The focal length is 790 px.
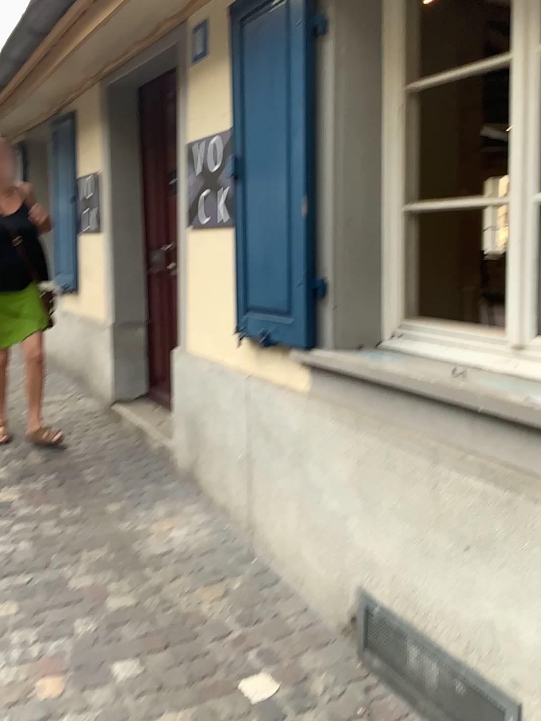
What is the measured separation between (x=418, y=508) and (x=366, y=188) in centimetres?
104

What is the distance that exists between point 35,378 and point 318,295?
2.56 meters

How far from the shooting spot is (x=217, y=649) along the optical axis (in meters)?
2.54

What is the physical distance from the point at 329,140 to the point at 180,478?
6.58ft

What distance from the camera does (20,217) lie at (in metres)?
4.29

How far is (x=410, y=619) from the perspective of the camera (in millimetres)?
2198

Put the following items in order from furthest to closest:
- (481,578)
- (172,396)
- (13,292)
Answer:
(13,292) > (172,396) > (481,578)

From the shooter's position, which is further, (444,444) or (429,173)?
(429,173)

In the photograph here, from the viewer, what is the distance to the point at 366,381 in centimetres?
232

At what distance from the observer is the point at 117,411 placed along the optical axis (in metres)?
4.98

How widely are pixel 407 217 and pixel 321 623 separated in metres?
1.35

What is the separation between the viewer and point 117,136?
4.79 metres

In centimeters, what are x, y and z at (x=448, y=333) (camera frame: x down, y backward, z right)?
(-8, -242, 54)

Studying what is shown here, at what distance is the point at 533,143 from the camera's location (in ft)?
6.61

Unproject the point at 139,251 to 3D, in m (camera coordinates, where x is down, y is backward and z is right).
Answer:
(-0.65, -4.73, -0.78)

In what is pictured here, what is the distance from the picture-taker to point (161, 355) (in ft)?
15.2

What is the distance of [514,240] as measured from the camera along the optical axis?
2057mm

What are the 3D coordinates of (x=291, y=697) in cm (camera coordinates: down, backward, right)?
(96, -231, 6)

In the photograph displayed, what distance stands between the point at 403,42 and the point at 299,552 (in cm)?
172

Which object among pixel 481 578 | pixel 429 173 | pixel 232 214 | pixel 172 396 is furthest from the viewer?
pixel 172 396

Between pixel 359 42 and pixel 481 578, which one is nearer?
pixel 481 578

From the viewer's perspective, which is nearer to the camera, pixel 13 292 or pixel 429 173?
pixel 429 173

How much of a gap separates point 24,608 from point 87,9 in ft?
8.52
